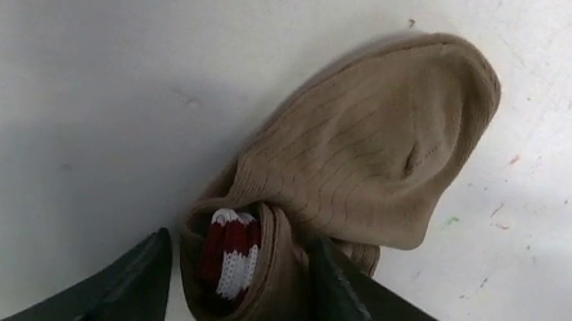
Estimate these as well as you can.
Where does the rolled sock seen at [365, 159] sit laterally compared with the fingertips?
right 4.0 cm
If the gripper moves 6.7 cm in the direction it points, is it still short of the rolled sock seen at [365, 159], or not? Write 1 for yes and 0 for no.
0
